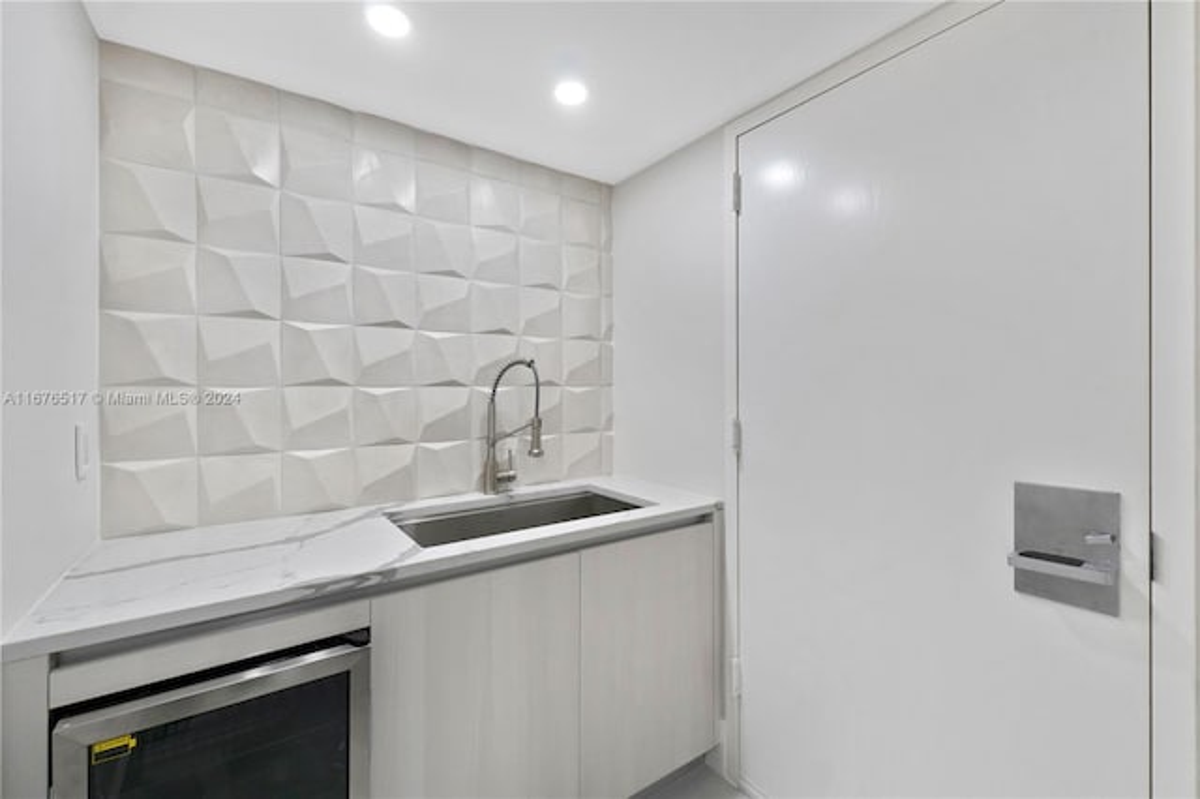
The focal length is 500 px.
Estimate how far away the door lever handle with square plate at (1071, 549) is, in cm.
99.6
